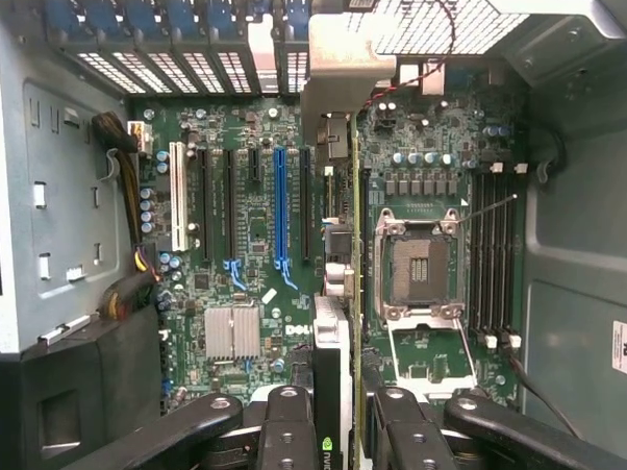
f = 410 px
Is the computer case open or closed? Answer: The computer case is open, with its insides exposed.
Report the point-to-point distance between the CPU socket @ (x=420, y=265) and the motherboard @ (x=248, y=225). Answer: around 14.8 cm
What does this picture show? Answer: It shows the inside of a desktop computer, with a green circuit board, expansion slots and a processor socket, while a dark gripper holds a card upright over the board.
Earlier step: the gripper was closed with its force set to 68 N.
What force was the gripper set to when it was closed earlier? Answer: The gripper force was set to 68 N.
